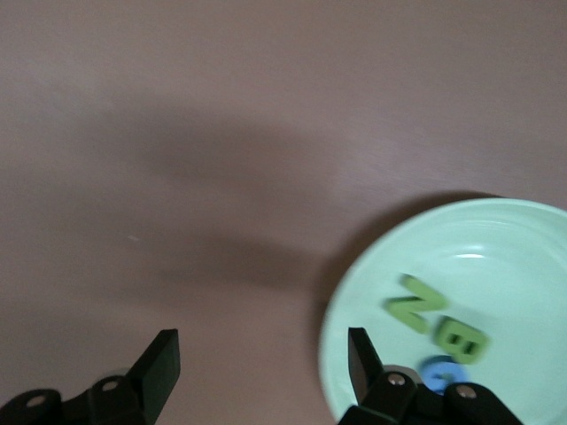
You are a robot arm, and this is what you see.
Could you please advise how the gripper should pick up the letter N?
Pinch it gently by its edges.

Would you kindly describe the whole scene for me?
A pale green plate sits on a smooth brownish surface, partly cut off at the right side of the view. It holds a few small letter-shaped pieces in green and blue. The black gripper fingers show along the bottom edge, and soft shadows fall across the surface.

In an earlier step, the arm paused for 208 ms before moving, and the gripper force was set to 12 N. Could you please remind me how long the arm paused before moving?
The arm paused for 208 ms.

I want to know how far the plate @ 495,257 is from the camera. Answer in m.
0.220 meters

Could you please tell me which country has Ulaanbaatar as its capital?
Mongolia.

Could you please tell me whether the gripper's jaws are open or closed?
Open.

